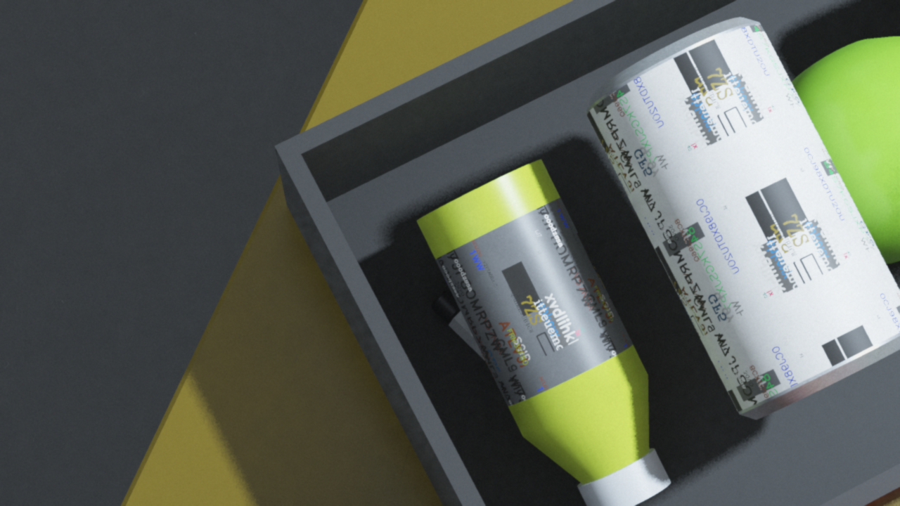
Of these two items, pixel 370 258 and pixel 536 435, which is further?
pixel 370 258

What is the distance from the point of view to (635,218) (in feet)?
2.863

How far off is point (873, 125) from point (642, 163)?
8.6 centimetres

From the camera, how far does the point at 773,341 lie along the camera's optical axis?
0.756m

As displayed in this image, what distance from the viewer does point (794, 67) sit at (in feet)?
2.914

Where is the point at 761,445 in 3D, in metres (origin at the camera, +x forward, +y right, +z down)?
(0.852, 0.113, 0.070)

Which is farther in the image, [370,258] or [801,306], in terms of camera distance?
[370,258]

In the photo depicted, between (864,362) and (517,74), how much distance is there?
0.172 m

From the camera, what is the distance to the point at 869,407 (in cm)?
85.6

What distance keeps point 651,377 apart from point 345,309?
0.376 ft

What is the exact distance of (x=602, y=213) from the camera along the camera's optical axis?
87.3cm

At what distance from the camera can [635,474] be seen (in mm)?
807

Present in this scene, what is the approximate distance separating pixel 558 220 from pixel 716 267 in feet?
0.226

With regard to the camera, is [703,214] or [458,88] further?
[458,88]

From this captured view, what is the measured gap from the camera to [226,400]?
857 millimetres

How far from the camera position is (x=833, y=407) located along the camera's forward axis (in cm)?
85.6

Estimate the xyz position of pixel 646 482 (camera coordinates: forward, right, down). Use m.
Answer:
(0.808, 0.068, 0.079)
